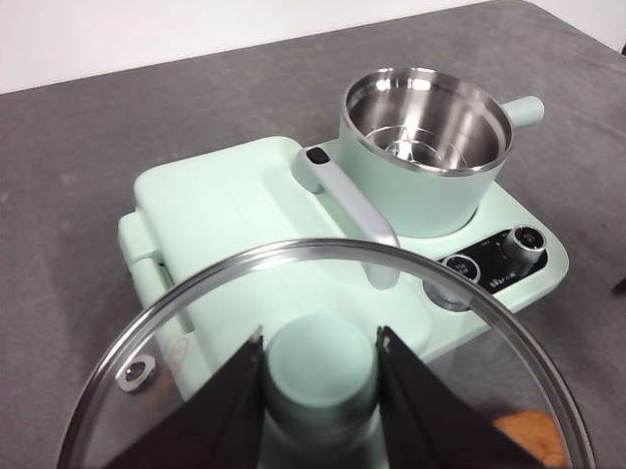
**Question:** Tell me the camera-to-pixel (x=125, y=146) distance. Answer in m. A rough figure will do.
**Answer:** 0.56

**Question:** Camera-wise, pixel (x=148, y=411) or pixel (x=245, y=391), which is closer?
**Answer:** pixel (x=245, y=391)

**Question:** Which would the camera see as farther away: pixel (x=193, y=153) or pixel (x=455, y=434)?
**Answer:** pixel (x=193, y=153)

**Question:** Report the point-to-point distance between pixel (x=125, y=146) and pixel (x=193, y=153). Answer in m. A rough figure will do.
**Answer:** 0.08

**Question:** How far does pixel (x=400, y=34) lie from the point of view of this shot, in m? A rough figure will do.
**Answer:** 0.82

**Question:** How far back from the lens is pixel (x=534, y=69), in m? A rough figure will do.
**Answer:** 0.78

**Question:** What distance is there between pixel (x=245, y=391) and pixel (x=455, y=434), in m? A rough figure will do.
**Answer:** 0.04

